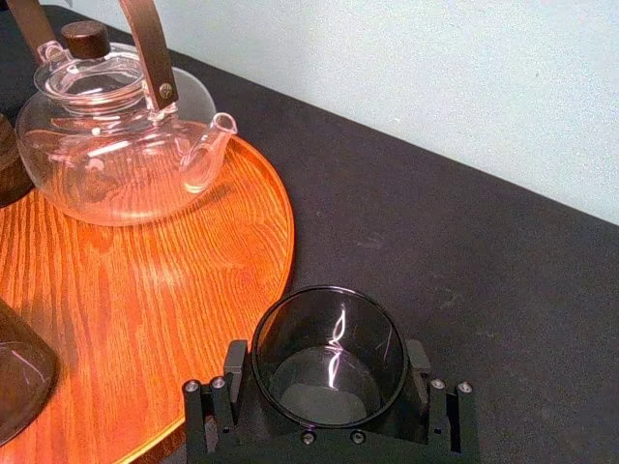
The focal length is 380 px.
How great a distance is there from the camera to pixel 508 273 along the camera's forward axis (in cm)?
26.3

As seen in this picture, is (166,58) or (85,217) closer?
(166,58)

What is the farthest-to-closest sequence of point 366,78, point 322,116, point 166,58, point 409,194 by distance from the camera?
point 322,116, point 366,78, point 409,194, point 166,58

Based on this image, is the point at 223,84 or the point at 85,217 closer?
the point at 85,217

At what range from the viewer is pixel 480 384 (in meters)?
0.21

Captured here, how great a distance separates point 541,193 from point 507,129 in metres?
0.07

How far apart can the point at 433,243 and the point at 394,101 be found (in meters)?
0.16

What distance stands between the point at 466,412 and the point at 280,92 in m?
0.40

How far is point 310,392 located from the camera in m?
0.19

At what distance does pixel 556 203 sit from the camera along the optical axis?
0.31 metres

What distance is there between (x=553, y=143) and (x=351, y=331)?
0.23 metres

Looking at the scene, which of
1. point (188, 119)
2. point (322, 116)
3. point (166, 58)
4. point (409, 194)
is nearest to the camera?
point (166, 58)

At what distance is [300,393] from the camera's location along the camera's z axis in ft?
0.62

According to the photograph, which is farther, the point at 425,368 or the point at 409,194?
the point at 409,194

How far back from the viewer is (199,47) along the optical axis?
49.6 cm

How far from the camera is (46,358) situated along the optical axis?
0.20 m

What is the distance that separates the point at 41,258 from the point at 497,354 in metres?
0.31

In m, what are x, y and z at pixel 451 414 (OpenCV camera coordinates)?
(0.054, 0.068, 0.145)

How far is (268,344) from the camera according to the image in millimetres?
183

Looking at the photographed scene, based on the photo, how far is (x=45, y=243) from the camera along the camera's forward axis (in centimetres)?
27.7

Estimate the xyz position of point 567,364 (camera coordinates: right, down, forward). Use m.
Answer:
(0.147, 0.073, 0.217)

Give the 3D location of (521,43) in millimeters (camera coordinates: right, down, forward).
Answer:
(150, -139, 270)

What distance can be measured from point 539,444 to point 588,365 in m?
0.06
